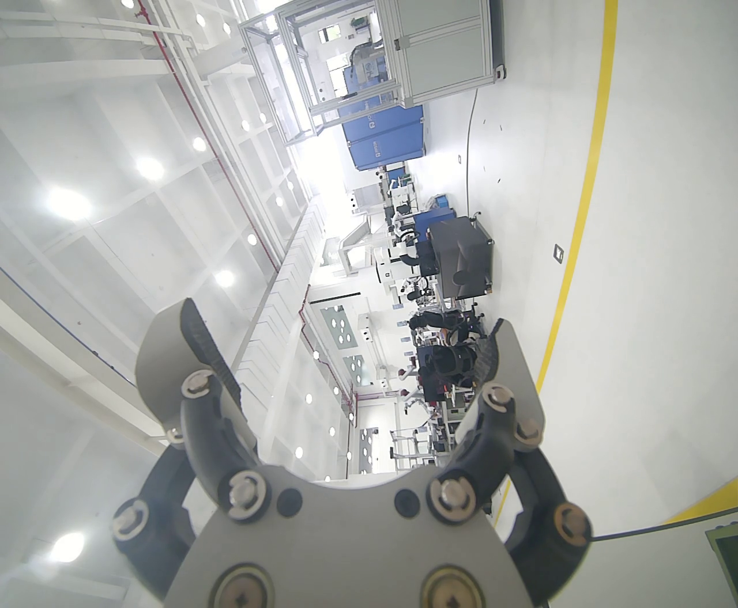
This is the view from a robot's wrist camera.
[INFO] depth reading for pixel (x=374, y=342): 7.76 meters
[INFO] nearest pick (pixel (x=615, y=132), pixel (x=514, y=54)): pixel (x=615, y=132)
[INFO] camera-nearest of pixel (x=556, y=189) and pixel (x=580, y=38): pixel (x=580, y=38)
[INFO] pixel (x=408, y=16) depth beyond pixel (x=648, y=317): 0.63 meters
